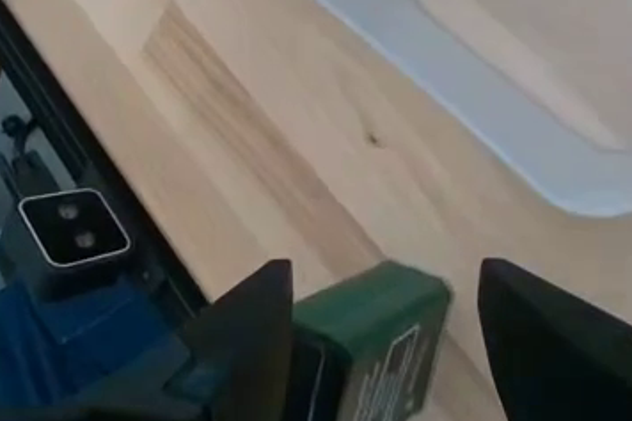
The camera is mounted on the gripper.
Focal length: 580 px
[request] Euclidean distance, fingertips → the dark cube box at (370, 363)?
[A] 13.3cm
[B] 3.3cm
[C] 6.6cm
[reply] [C] 6.6cm
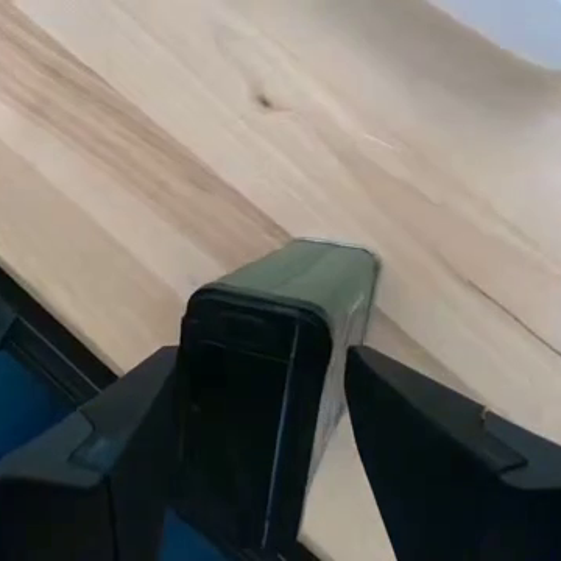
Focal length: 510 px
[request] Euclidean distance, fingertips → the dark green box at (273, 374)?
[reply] 0.7cm
